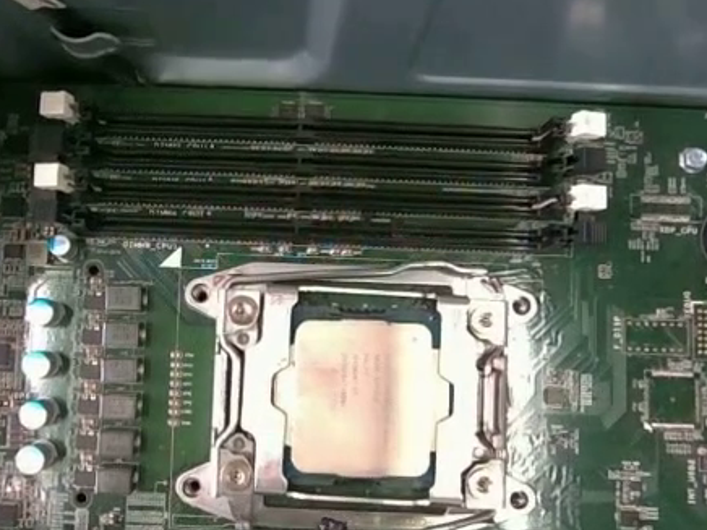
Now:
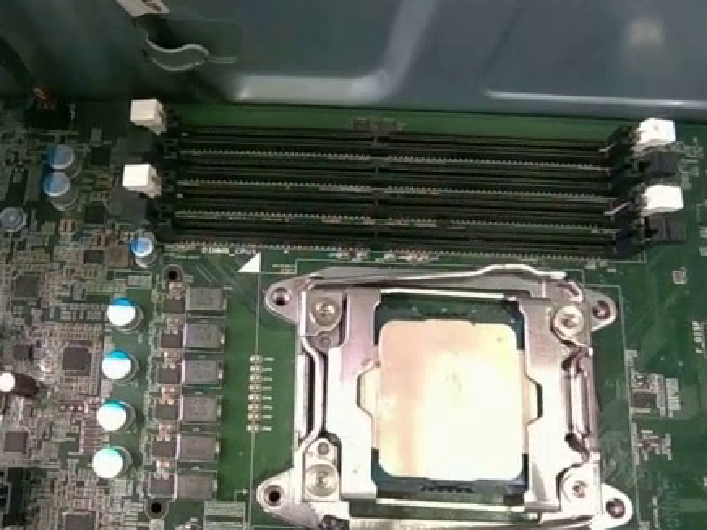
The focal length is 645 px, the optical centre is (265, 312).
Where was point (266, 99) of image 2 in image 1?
[190, 80]
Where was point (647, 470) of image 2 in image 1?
[553, 464]
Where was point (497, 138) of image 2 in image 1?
[427, 125]
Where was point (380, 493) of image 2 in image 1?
[291, 487]
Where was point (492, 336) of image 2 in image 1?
[407, 335]
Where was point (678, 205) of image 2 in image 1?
[602, 205]
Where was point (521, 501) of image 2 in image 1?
[427, 496]
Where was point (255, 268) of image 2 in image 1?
[176, 263]
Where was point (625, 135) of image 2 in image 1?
[557, 125]
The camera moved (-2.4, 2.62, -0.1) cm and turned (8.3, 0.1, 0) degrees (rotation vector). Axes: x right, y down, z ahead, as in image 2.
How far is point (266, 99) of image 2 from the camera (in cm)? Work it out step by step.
In image 1: (190, 80)
Lens distortion: small
Without the rotation = (190, 80) rotated by (-8.3, -0.1, 0) degrees = (192, 181)
Disparity in y = 181 - 99 = 82 px
Pixels from centre = 181 - 312 = -131 px
Depth = (focal length * move down - pixels from centre * move ahead) / disparity = (645 * 2.62 - (-131) * (-0.1)) / 82 = (1689.9 - 13.1) / 82 = 1676.8 / 82 = 20.4 cm
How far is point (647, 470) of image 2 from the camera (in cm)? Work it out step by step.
In image 1: (553, 464)
Lens distortion: small
Without the rotation = (553, 464) rotated by (-8.3, -0.1, 0) degrees = (565, 567)
Disparity in y = 567 - 470 = 97 px
Pixels from centre = 567 - 312 = 255 px
Depth = (focal length * move down - pixels from centre * move ahead) / disparity = (645 * 2.62 - 255 * (-0.1)) / 97 = (1689.9 - (-25.5)) / 97 = 1715.4 / 97 = 17.7 cm
